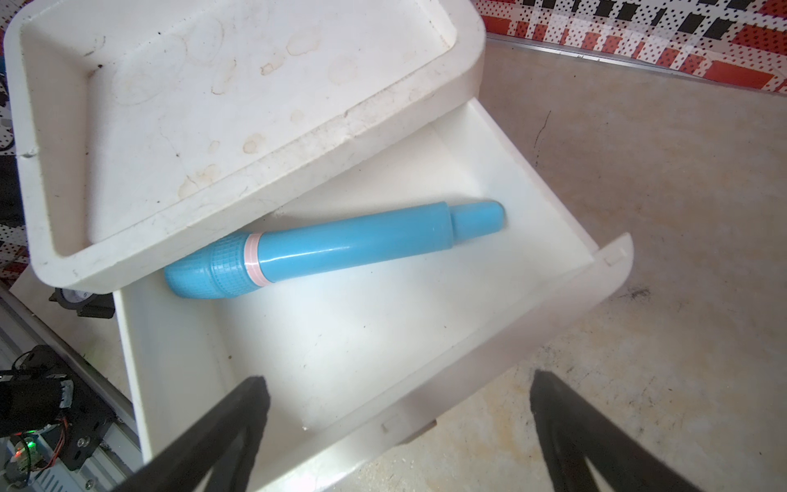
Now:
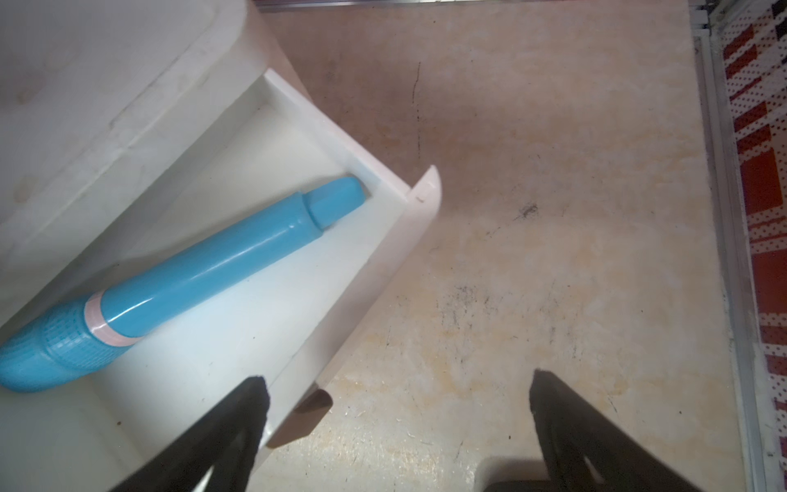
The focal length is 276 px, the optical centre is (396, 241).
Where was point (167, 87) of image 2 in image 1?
[399, 94]
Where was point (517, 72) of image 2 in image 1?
[656, 146]
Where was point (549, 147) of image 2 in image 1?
[677, 233]
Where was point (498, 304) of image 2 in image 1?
[581, 379]
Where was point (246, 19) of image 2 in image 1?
[481, 53]
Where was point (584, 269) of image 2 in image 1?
[693, 378]
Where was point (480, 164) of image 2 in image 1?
[593, 228]
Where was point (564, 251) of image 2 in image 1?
[673, 350]
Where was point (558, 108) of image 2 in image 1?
[697, 196]
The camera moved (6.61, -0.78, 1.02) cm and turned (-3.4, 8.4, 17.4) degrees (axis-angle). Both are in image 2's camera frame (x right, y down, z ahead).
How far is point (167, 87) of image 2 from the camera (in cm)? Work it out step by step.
Same point in image 1: (399, 94)
Lens distortion: small, but non-square pixels can throw off triangulation
Estimated depth ≈ 13.1 cm
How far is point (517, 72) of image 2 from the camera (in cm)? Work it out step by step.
Same point in image 1: (656, 146)
Lens distortion: small, but non-square pixels can throw off triangulation
Estimated depth ≈ 39.6 cm
